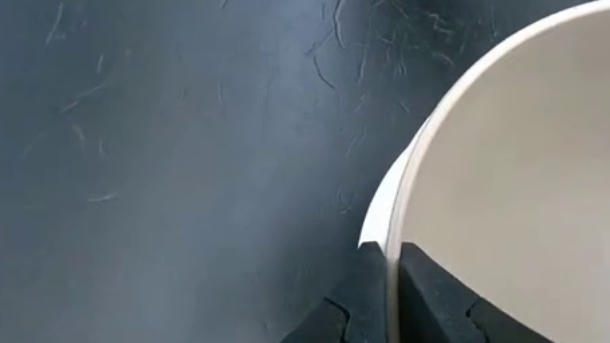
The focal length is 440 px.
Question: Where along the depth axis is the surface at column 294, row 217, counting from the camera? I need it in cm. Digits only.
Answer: 25.0

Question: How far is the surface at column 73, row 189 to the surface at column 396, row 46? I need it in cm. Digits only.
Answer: 20.7

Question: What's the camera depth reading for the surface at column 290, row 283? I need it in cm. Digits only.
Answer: 24.3

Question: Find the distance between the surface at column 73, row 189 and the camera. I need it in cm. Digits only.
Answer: 25.4

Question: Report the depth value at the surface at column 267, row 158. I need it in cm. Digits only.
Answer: 25.8

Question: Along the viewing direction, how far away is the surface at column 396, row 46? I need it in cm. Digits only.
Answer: 27.2

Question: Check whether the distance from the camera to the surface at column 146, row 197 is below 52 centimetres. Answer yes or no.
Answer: yes

